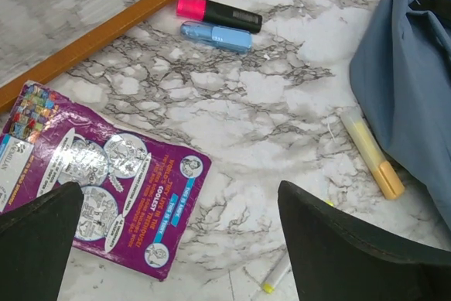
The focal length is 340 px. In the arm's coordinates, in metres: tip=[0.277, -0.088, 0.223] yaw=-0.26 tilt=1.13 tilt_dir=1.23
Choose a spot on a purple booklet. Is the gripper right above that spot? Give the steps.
Purple booklet: at (138, 174)
Where the gripper would land: (152, 212)
Offset right in the image ≈ -0.016 m
Offset up in the image ≈ 0.036 m
Image right, in the arm's axes = (cos(yaw), sin(yaw)) = (cos(-0.26), sin(-0.26)) = (0.966, -0.257)
Image up, in the arm's axes = (-sin(yaw), cos(yaw)) = (0.257, 0.966)
Move = offset right · image right + offset up · image up = -0.016 · (0.966, -0.257) + 0.036 · (0.257, 0.966) = (-0.006, 0.039) m
Goal = tip + move = (0.277, -0.088) + (-0.006, 0.039) = (0.271, -0.049) m
Length of the move = √((-0.006)² + 0.039²) = 0.039 m
Lined up (within 0.02 m)? 0.039 ≥ 0.02, so no
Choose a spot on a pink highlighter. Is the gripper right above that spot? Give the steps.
Pink highlighter: at (195, 8)
Where the gripper would land: (152, 212)
Offset right in the image ≈ 0.043 m
Offset up in the image ≈ 0.235 m
Image right, in the arm's axes = (cos(yaw), sin(yaw)) = (cos(-0.26), sin(-0.26)) = (0.966, -0.257)
Image up, in the arm's axes = (-sin(yaw), cos(yaw)) = (0.257, 0.966)
Move = offset right · image right + offset up · image up = 0.043 · (0.966, -0.257) + 0.235 · (0.257, 0.966) = (0.102, 0.216) m
Goal = tip + move = (0.277, -0.088) + (0.102, 0.216) = (0.379, 0.128) m
Length of the move = √(0.102² + 0.216²) = 0.239 m
Lined up (within 0.02 m)? 0.239 ≥ 0.02, so no
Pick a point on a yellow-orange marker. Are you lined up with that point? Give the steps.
Yellow-orange marker: at (384, 174)
Where the gripper would land: (152, 212)
Offset right in the image ≈ 0.268 m
Offset up in the image ≈ 0.046 m
Image right, in the arm's axes = (cos(yaw), sin(yaw)) = (cos(-0.26), sin(-0.26)) = (0.966, -0.257)
Image up, in the arm's axes = (-sin(yaw), cos(yaw)) = (0.257, 0.966)
Move = offset right · image right + offset up · image up = 0.268 · (0.966, -0.257) + 0.046 · (0.257, 0.966) = (0.271, -0.024) m
Goal = tip + move = (0.277, -0.088) + (0.271, -0.024) = (0.548, -0.112) m
Length of the move = √(0.271² + (-0.024)²) = 0.272 m
Lined up (within 0.02 m)? 0.272 ≥ 0.02, so no
